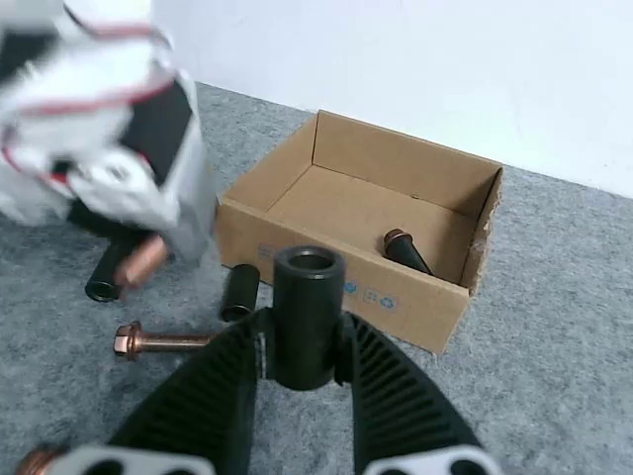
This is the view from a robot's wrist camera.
Depth-wise, of the spot at pixel 516,458 and the spot at pixel 290,128, the nearer is the spot at pixel 516,458.
Depth-wise, of the spot at pixel 584,217 and the spot at pixel 83,162, the nearer is the spot at pixel 83,162.
Depth-wise, of the spot at pixel 154,201 and the spot at pixel 63,313, the nearer is the spot at pixel 154,201.
The spot at pixel 293,331 sits 11.9 cm from the camera.
The spot at pixel 290,128 and the spot at pixel 516,458 sit about 34.5 cm from each other.
